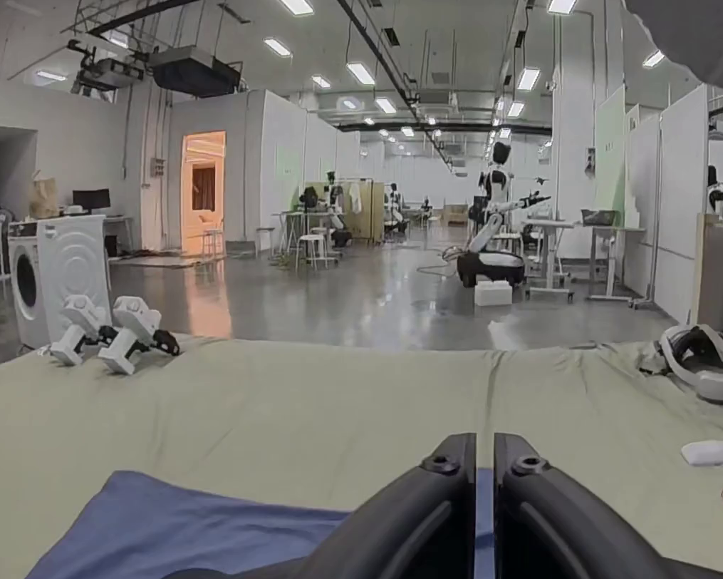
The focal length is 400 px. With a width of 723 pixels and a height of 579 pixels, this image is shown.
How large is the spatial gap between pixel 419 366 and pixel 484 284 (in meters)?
2.830

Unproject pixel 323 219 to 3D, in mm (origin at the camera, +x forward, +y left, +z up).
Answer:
(7003, 677, 1190)

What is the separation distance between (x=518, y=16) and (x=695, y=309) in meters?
6.568

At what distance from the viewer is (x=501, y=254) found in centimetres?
408.0

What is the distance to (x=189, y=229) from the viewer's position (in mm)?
7550

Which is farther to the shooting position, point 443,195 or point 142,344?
point 443,195

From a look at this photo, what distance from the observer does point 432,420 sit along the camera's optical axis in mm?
697

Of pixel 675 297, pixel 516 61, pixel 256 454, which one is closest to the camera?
pixel 256 454

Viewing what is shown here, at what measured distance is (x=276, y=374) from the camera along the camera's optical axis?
0.944 metres

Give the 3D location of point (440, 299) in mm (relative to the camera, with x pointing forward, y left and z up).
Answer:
(3896, -763, -102)

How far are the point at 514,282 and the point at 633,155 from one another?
1880mm

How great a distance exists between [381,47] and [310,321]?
20.328ft

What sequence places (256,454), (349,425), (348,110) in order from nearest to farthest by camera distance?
1. (256,454)
2. (349,425)
3. (348,110)

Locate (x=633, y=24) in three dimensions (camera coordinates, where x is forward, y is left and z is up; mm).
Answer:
(4729, -4242, 4566)

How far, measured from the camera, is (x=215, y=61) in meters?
6.408

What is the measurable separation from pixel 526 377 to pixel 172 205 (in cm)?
805.1

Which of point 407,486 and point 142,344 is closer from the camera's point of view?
point 407,486

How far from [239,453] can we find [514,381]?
0.572 m

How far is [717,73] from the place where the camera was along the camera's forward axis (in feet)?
2.372

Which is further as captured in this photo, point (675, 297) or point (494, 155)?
point (494, 155)

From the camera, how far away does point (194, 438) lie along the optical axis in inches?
25.78

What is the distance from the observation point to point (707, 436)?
0.470 meters

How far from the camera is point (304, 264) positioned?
6134mm
